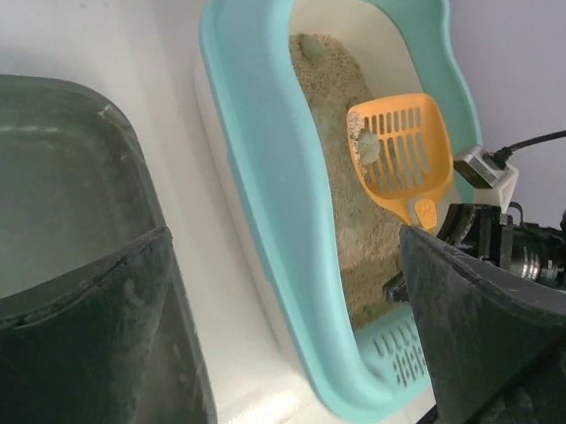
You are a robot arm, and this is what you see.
Query: Swinging the camera right or left: which one points it more at the litter box at column 368, row 374?
A: left
B: right
Result: B
Query: If you pull the litter box at column 368, row 374 toward the centre of the photo, on which side of it are you, right or left?
A: left
B: right
Result: A
